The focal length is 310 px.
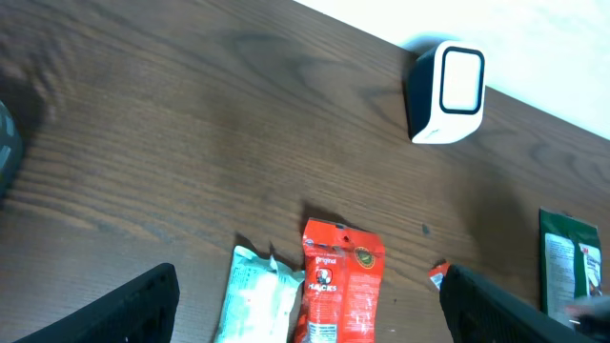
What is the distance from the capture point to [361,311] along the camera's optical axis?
13.49 inches

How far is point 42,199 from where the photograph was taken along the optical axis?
0.295 metres

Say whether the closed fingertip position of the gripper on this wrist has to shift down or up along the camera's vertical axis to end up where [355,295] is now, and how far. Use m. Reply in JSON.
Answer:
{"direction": "down", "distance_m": 0.103}

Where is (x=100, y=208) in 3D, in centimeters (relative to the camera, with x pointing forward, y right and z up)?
(30.9, -20.8, -3.6)

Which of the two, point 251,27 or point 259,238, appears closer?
point 259,238

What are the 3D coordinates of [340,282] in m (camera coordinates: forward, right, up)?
(0.335, 0.036, -0.120)

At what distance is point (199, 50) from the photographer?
37.5 centimetres

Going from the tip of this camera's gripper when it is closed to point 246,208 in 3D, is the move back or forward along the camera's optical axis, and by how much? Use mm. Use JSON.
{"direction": "forward", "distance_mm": 261}

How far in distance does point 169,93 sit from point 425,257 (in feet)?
1.273

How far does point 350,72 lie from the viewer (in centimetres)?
44.2

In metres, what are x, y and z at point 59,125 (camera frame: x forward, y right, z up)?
(0.311, -0.252, 0.048)

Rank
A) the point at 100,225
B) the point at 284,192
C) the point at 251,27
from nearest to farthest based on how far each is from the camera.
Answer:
the point at 100,225 < the point at 284,192 < the point at 251,27

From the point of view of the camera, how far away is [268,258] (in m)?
0.353

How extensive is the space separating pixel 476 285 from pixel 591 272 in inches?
23.67

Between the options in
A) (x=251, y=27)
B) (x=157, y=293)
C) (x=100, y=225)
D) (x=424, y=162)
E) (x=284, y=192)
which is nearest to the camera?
(x=157, y=293)

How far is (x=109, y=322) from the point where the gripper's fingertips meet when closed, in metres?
0.051

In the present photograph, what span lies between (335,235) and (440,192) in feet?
0.641

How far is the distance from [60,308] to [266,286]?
0.622ft

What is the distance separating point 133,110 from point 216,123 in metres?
0.088

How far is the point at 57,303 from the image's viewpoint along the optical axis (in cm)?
28.3

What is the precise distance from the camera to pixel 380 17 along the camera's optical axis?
0.439m

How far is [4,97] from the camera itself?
0.987 ft

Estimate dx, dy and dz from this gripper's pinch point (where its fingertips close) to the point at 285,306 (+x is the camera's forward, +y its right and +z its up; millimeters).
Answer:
(224, -22, -105)

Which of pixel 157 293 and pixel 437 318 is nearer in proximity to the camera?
pixel 157 293

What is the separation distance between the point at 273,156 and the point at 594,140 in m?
0.646

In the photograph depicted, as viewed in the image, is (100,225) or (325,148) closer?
(100,225)

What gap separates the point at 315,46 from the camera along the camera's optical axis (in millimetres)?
432
